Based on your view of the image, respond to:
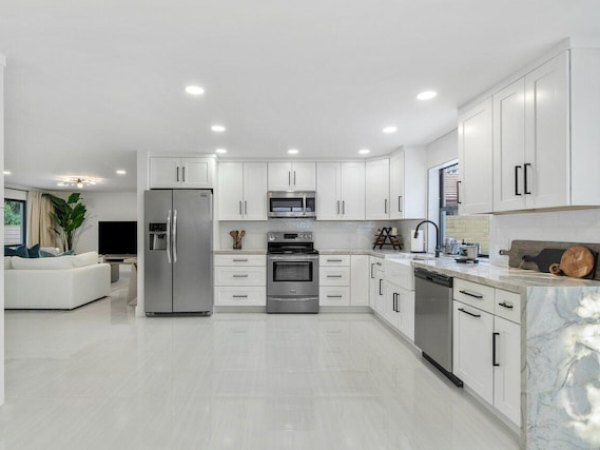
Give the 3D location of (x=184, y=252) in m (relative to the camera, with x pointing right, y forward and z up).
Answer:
(-1.58, 4.80, -0.37)

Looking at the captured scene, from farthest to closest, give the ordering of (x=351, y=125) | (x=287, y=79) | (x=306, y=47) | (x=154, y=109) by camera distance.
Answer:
(x=351, y=125) → (x=154, y=109) → (x=287, y=79) → (x=306, y=47)

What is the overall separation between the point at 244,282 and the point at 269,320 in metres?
0.72

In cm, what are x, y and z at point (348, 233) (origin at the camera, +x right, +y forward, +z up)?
(78, 580, -14)

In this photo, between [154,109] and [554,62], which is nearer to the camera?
[554,62]

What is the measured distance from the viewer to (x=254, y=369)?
120 inches

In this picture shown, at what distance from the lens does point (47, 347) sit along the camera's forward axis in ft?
11.7

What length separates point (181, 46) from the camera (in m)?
2.13

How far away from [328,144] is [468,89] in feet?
6.59

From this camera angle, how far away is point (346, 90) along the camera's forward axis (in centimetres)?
281

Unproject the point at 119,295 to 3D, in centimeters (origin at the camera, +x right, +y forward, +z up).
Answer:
(-330, 641, -129)

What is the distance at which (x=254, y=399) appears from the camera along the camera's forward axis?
2.50 metres

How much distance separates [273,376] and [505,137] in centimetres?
255

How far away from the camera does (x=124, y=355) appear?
3347mm

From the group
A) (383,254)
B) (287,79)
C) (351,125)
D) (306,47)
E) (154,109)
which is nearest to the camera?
(306,47)

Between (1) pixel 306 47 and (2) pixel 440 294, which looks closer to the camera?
(1) pixel 306 47

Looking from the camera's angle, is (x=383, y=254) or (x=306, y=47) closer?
(x=306, y=47)

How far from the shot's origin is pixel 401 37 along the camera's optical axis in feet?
6.77

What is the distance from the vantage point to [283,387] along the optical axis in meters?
2.70

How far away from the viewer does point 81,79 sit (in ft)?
8.40

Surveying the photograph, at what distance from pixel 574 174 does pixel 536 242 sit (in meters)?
0.76

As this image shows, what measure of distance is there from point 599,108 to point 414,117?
5.12 feet

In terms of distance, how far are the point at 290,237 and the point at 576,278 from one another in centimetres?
381
